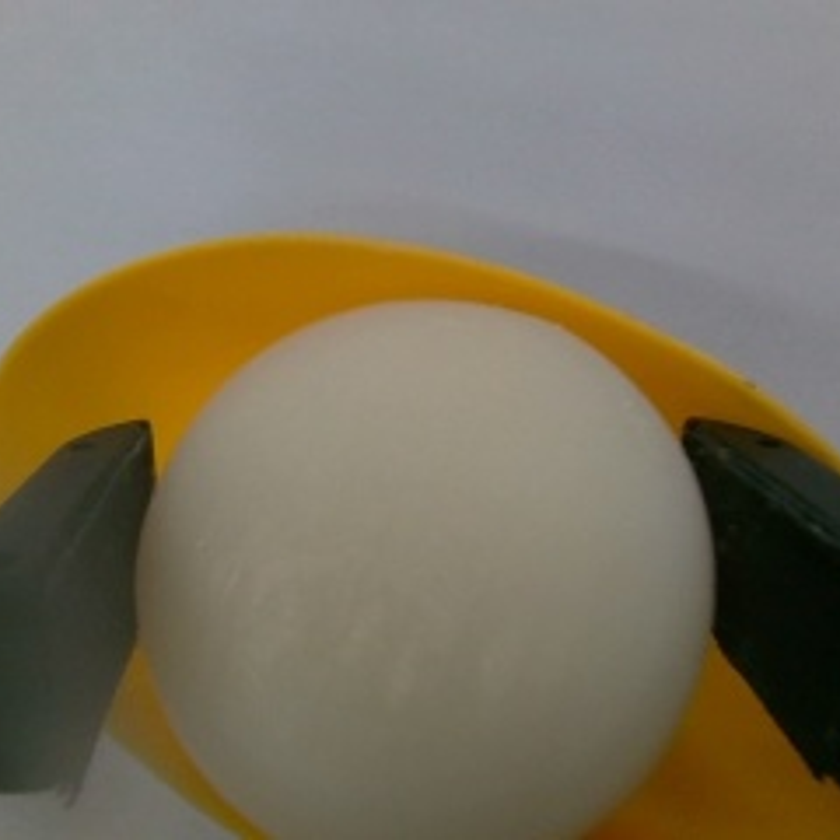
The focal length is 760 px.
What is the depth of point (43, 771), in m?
0.069
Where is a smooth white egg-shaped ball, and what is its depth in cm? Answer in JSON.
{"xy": [425, 554], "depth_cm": 7.1}
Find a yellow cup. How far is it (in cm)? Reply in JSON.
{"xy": [134, 348], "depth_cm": 11.8}
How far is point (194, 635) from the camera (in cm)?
7.5
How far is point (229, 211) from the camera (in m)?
0.176
